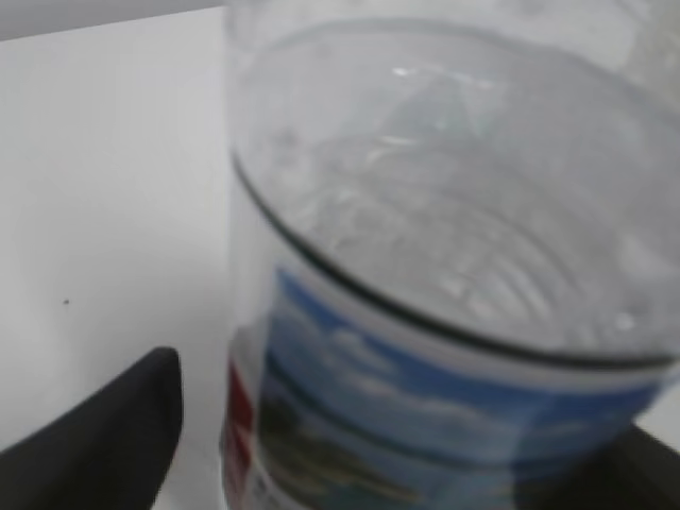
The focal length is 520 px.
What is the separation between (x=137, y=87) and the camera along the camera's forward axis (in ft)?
0.966

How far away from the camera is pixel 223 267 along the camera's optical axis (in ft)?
0.672

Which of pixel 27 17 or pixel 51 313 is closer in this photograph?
pixel 51 313

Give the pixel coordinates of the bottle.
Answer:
[446,267]

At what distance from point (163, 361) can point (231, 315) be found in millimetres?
81

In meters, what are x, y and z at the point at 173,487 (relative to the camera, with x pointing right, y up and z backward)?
(-0.045, -0.068, -0.143)

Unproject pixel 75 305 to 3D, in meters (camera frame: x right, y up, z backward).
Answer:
(-0.091, -0.023, -0.181)

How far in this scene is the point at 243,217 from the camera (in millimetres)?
232

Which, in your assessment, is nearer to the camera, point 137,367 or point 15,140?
point 137,367

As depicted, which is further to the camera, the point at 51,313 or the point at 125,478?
the point at 51,313

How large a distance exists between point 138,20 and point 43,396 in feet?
0.938

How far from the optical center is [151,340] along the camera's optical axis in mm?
175

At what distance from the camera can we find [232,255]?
211 millimetres

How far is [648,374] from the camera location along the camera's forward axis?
0.660 feet

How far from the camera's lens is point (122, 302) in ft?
0.608

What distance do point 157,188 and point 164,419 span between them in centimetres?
14.6

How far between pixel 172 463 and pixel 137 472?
0.055m

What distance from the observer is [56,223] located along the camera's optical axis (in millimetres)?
209
